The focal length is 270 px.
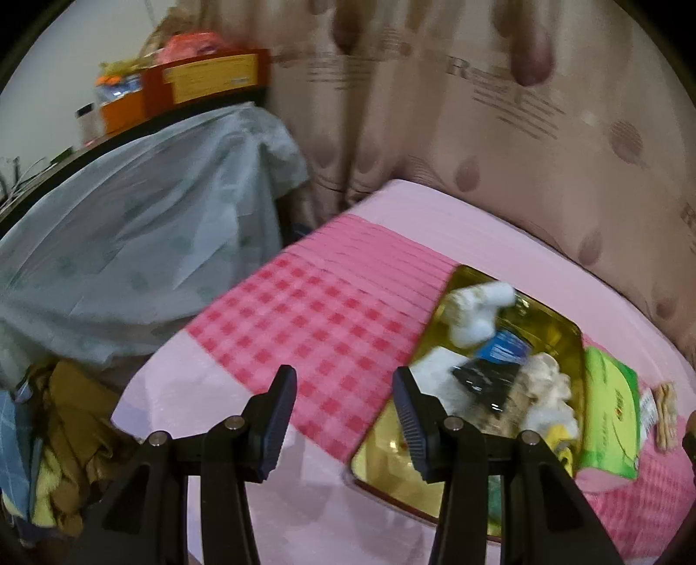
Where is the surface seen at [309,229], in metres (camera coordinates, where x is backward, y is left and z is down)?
(-0.793, 0.105, -0.214)

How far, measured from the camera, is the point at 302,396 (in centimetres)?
20.8

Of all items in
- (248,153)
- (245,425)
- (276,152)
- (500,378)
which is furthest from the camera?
(276,152)

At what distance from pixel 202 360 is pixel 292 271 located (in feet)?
0.476

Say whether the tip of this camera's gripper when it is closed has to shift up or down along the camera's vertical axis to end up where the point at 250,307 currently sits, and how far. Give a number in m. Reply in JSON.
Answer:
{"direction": "up", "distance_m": 0.026}

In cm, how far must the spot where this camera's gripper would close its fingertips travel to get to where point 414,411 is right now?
5.3

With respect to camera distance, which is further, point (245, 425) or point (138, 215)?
point (138, 215)

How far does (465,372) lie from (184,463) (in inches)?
6.66

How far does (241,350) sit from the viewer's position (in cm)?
23.3

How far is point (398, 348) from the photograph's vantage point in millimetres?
245

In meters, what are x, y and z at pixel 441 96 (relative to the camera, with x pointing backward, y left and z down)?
(-0.369, -0.184, -0.381)

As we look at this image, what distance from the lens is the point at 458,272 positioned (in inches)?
10.10

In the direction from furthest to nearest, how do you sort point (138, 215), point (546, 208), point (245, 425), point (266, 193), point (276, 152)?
point (266, 193), point (276, 152), point (138, 215), point (546, 208), point (245, 425)

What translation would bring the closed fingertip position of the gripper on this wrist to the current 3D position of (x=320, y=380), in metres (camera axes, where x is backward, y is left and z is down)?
(-0.089, 0.020, 0.034)

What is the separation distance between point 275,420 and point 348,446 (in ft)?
0.413

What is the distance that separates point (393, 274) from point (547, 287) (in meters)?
0.252

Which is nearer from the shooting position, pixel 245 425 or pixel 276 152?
pixel 245 425

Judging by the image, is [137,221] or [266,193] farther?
[266,193]

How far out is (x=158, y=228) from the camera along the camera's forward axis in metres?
0.505

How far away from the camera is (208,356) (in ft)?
0.738

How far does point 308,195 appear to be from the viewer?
0.742 meters

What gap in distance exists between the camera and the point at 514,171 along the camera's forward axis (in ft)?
1.185

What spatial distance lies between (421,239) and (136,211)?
59.0cm

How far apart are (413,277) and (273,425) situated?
0.878 ft

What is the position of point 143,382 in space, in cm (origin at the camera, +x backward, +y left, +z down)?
(-19.8, 19.7, 8.2)

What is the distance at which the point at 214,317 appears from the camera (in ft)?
0.836

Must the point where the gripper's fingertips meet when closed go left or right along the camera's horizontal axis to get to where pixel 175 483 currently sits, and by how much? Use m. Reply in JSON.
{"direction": "left", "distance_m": 0.048}
